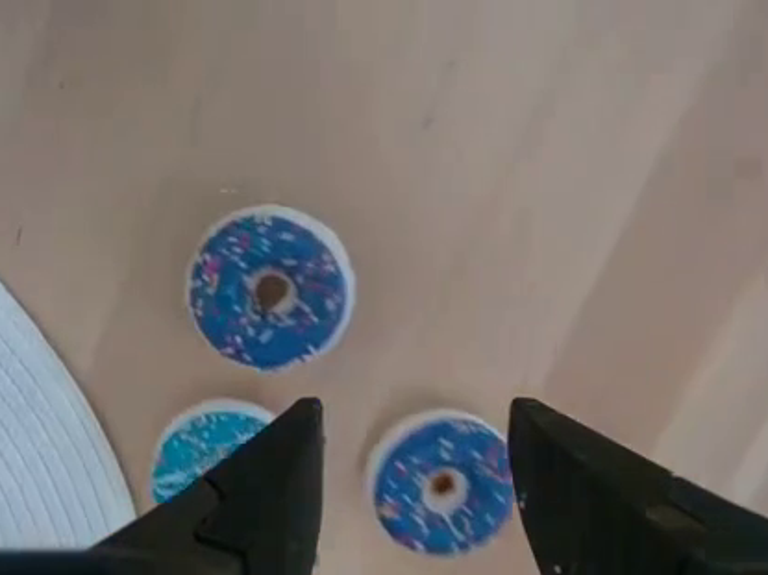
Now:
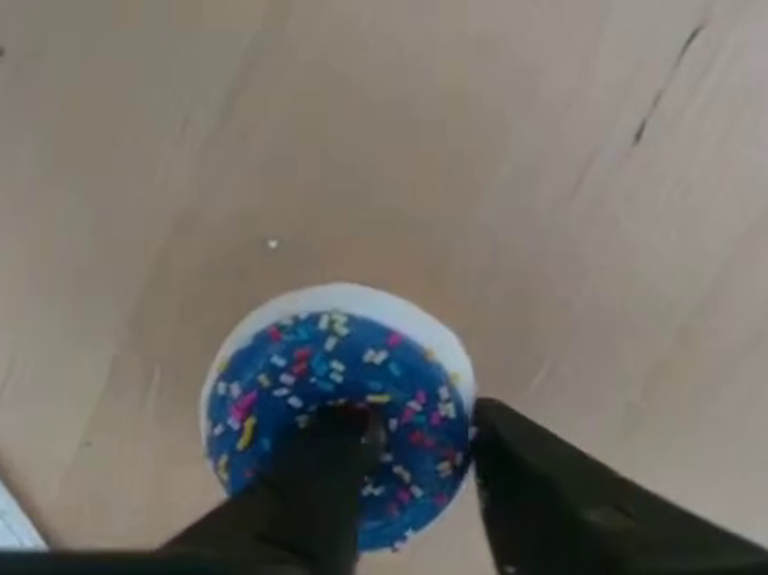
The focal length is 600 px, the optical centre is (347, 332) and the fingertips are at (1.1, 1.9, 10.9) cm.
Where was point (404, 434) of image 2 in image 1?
[306, 285]
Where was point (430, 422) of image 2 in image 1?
[321, 276]
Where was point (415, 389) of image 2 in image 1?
[307, 254]
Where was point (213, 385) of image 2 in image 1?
[196, 258]
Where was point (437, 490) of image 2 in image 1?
[327, 318]
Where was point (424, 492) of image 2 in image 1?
[319, 319]
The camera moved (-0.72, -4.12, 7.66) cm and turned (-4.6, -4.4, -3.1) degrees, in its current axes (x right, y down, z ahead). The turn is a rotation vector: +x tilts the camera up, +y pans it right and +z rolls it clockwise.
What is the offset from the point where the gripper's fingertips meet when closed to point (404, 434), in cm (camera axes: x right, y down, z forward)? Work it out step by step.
In image 1: (306, 285)
Lens distortion: small
With the camera's turn undone = (306, 285) rotated by (4.6, 4.4, 3.1) degrees = (356, 235)
Parallax in y = 235 - 434 = -199 px
Pixels from centre = 235 - 332 = -97 px
Depth = (focal length · move down - pixels from centre · move ahead) / parallax = (600 · (-4.12) - (-97) · 7.66) / (-199) = (-2472 - (-743.02)) / (-199) = -1728.98 / (-199) = 8.7 cm
Right of the camera = (x - centre x) · depth / focal length = (404 - 347) · 8.7 / 600 = 0.8 cm
Down from the camera = (y - centre y) · depth / focal length = (434 - 332) · 8.7 / 600 = 1.5 cm
From the fingertips = (right, down, depth) - fingertips = (0.8, 1.5, 8.7) - (1.1, 1.9, 10.9) = (-0.3, -0.4, -2.2) cm
Would closing now pinch that exact spot? maybe
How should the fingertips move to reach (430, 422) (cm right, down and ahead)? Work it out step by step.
In image 1: (321, 276)
Lens distortion: small
With the camera's turn undone = (321, 276) rotated by (4.6, 4.4, 3.1) degrees = (371, 227)
Parallax in y = 227 - 422 = -195 px
Pixels from centre = 227 - 332 = -105 px
Depth = (focal length · move down - pixels from centre · move ahead) / parallax = (600 · (-4.12) - (-105) · 7.66) / (-195) = (-2472 - (-804.3)) / (-195) = -1667.7 / (-195) = 8.6 cm
Right of the camera = (x - centre x) · depth / focal length = (430 - 347) · 8.6 / 600 = 1.2 cm
Down from the camera = (y - centre y) · depth / focal length = (422 - 332) · 8.6 / 600 = 1.3 cm
From the fingertips = (right, down, depth) - fingertips = (1.2, 1.3, 8.6) - (1.1, 1.9, 10.9) = (0.1, -0.6, -2.3) cm
Would closing now pinch that exact spot? maybe
